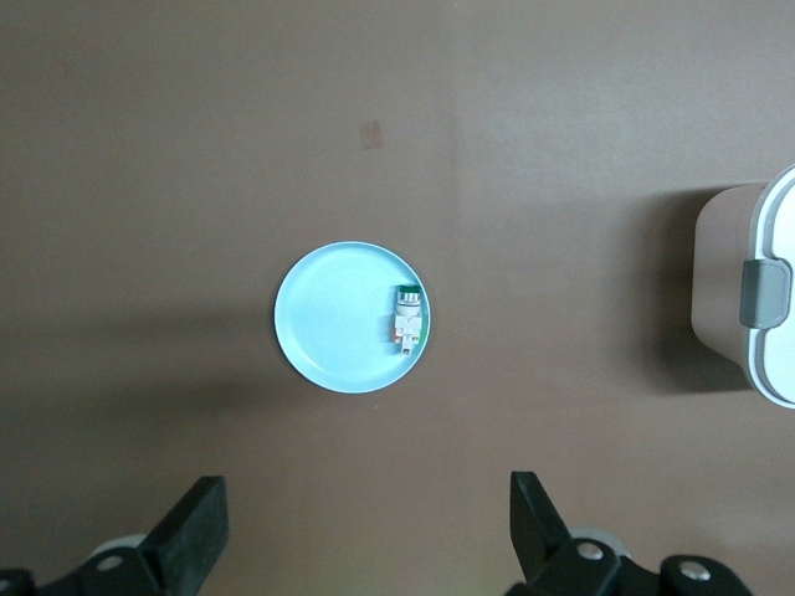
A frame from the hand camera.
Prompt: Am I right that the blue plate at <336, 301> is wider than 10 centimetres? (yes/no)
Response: yes

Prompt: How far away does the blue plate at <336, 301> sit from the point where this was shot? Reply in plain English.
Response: From the lens, the blue plate at <336, 301> is about 58.2 centimetres away.

